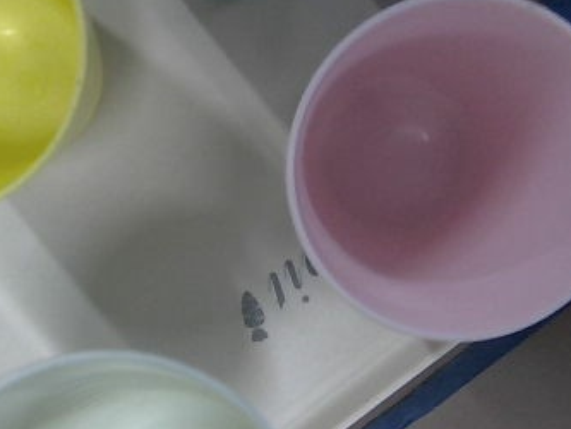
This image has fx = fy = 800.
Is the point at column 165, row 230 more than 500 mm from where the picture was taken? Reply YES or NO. NO
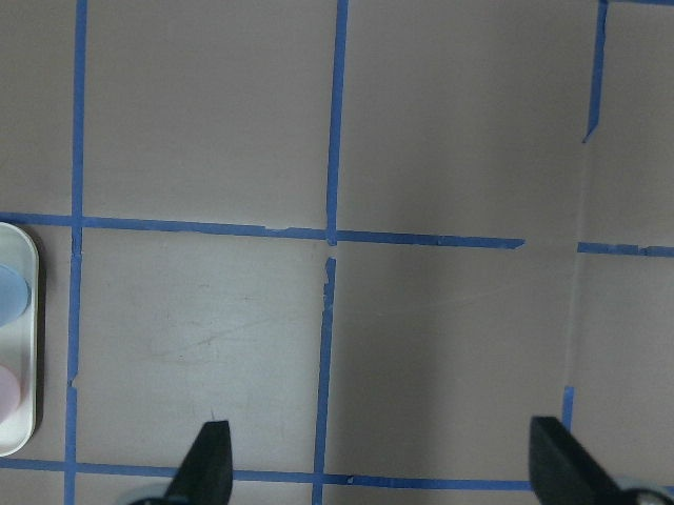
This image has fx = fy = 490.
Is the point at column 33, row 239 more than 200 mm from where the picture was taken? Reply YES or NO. YES
